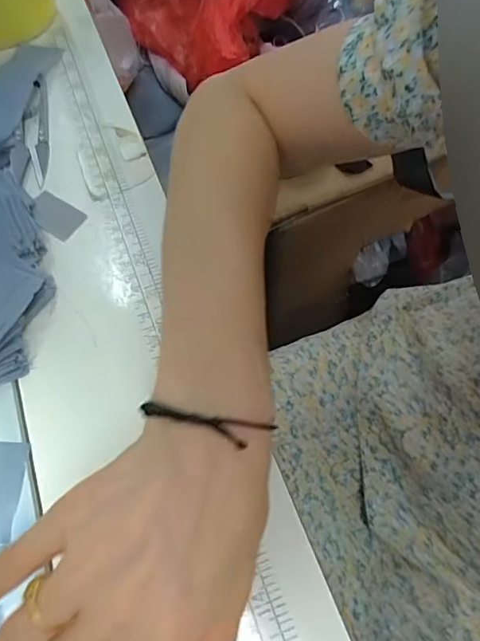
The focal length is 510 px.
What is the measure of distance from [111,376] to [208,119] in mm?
163

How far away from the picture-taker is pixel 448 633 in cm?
44.3

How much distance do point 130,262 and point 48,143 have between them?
12.7 centimetres

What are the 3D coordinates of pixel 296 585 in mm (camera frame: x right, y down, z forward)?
(27, 125, 252)

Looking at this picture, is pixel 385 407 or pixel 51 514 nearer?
pixel 51 514

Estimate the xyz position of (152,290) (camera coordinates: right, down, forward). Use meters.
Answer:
(-0.056, -0.019, 0.325)

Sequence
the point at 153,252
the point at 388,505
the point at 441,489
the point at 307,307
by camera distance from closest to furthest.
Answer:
1. the point at 153,252
2. the point at 441,489
3. the point at 388,505
4. the point at 307,307

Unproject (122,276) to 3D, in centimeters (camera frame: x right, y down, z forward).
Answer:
(-7.5, -2.9, 32.9)

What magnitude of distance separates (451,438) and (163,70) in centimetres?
47.4

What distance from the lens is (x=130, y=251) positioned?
337mm

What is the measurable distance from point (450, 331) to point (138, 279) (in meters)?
0.315

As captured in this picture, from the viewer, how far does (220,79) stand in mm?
318

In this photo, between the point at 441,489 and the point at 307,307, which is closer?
the point at 441,489

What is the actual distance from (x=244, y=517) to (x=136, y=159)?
26.5cm

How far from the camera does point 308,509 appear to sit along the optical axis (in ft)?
1.691

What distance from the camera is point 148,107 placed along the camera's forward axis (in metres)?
0.597

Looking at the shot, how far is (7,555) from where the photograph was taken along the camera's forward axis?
0.696 ft

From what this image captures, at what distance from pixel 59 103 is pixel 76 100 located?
0.045ft

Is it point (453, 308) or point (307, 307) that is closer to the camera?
point (453, 308)

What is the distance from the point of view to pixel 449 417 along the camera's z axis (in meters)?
0.447

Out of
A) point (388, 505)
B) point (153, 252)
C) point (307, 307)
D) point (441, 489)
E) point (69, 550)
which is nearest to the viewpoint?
point (69, 550)

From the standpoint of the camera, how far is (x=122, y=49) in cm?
56.0

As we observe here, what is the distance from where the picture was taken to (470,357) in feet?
1.476
